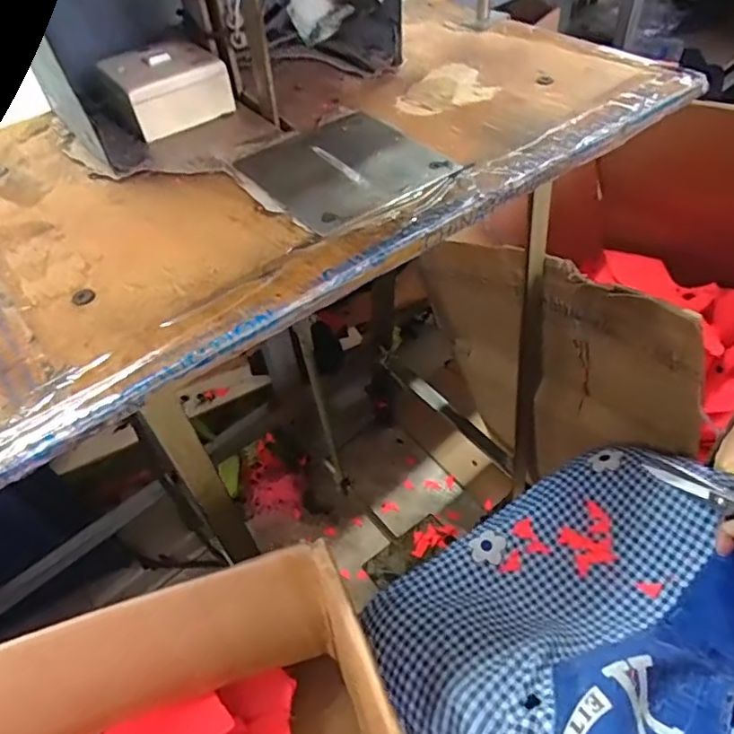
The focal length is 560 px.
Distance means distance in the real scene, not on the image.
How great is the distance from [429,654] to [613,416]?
36.3 cm

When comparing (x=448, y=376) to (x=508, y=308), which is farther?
(x=448, y=376)

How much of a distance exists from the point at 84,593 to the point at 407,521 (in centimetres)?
59.0

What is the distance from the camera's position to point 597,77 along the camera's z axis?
1.622 ft

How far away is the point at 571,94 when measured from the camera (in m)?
0.479

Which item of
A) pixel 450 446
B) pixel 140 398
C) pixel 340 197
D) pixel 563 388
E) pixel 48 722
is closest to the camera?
pixel 140 398

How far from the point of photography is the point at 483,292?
2.463 feet

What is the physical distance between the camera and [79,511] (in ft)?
3.112

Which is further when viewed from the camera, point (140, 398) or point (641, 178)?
point (641, 178)

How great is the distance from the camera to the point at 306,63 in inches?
22.60

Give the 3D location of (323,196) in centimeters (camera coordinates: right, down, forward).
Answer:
(-3.1, -12.3, 40.5)

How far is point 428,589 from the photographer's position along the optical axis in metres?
0.539

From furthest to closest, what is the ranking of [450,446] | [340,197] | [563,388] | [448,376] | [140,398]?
[448,376] > [450,446] > [563,388] > [340,197] > [140,398]

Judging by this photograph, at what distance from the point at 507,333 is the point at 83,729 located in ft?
2.108

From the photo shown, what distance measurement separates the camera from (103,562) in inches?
39.71

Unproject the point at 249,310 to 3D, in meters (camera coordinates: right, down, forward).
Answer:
(-0.069, -0.033, 0.331)

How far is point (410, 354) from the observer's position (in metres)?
1.336

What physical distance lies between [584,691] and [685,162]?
65.0 centimetres

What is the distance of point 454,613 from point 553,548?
0.133m

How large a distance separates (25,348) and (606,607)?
20.55 inches

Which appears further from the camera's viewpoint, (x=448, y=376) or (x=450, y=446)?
(x=448, y=376)

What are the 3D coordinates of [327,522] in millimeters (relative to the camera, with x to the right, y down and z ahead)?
(-75, 291, 1055)

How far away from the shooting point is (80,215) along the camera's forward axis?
1.355ft
